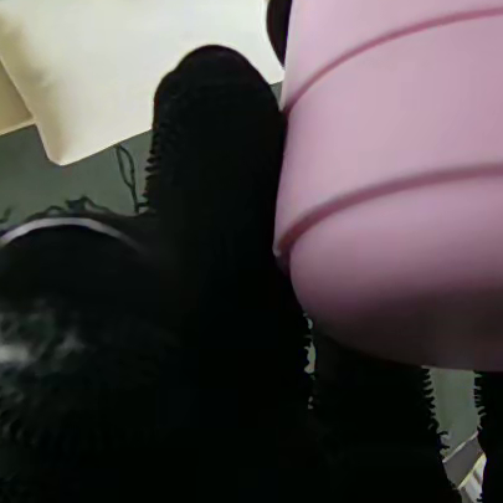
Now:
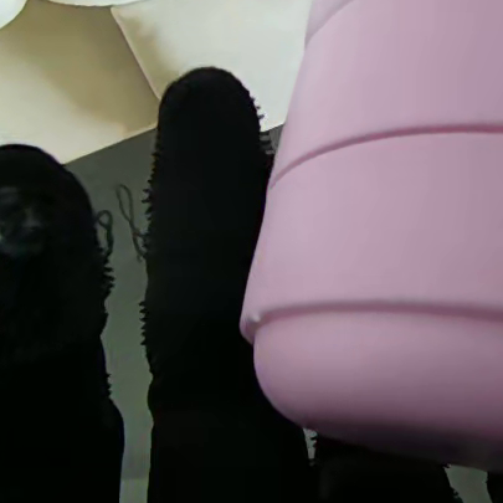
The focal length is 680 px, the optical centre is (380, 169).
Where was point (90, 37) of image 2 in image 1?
out of view
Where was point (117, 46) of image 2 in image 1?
out of view
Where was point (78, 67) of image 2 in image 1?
out of view
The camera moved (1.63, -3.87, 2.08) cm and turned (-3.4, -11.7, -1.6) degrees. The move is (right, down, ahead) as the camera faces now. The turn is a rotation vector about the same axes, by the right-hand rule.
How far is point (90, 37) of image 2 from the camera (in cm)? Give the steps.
Match in image 1: out of view, so can't triangulate
Depth by eye ≈ 56.4 cm
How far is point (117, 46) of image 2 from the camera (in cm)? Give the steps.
Match in image 1: out of view, so can't triangulate
Depth by eye ≈ 57.3 cm
